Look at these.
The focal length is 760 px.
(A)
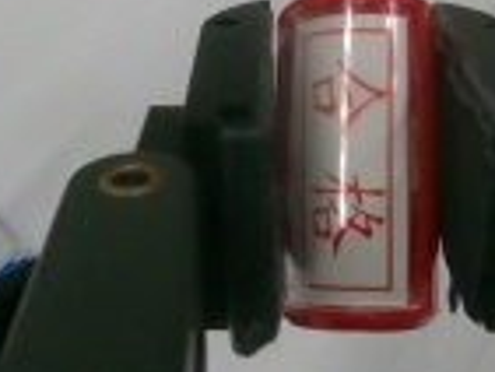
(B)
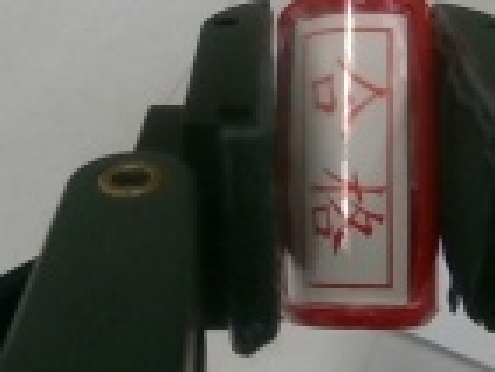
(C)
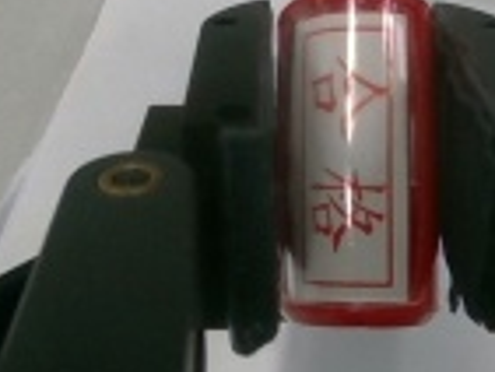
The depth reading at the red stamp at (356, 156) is 10.1 cm.
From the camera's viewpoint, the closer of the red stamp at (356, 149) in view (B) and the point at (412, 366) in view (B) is the red stamp at (356, 149) in view (B).
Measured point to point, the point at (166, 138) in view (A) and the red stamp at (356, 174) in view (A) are 2.5 cm apart.
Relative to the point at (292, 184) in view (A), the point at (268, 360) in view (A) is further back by 12.4 cm.
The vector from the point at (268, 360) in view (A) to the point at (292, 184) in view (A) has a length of 13.4 cm.
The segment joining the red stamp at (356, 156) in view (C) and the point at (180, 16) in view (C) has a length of 8.6 cm.
